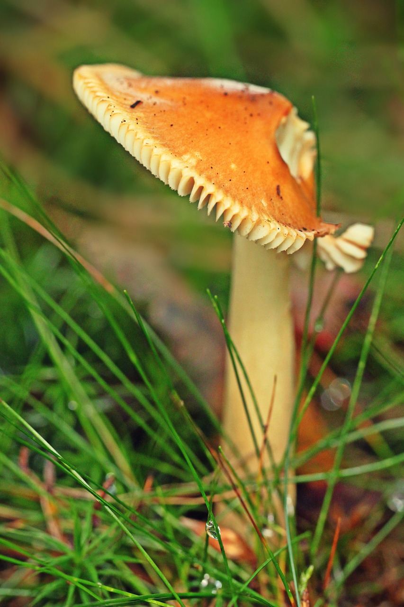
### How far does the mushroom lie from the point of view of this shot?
15.3 cm

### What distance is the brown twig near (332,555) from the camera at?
16.8 cm

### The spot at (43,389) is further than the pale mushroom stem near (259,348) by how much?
3.0 cm

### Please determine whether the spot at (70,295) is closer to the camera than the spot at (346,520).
no

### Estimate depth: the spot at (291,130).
18.1 cm

